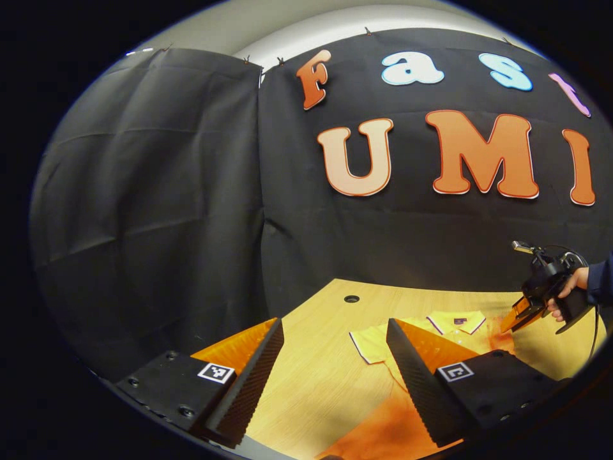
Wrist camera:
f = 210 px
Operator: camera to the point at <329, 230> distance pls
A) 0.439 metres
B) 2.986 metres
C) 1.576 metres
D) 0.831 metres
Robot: D
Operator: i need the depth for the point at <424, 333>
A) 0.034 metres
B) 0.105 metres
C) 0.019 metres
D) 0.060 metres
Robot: B
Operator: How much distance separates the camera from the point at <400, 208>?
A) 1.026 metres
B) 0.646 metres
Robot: B
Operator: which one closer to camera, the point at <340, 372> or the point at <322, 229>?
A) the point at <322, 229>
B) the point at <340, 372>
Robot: B
